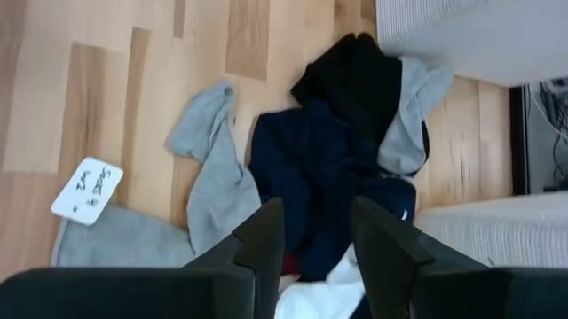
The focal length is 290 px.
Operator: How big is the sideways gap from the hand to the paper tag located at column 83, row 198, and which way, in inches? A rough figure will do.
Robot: Left by 7 in.
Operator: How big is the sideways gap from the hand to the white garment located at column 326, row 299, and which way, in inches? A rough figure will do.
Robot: Right by 1 in.
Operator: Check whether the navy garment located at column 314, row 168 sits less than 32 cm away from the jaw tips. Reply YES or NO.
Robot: YES.
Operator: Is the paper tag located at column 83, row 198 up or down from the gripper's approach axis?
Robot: Down.
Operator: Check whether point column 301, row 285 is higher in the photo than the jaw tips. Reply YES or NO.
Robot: NO.
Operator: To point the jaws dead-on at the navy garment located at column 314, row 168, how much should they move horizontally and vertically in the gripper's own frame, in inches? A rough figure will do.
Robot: Right by 1 in; down by 2 in.
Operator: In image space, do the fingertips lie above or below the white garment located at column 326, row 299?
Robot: Above.
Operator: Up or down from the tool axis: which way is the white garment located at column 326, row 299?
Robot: Down.
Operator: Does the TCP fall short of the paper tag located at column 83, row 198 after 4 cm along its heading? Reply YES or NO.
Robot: YES.
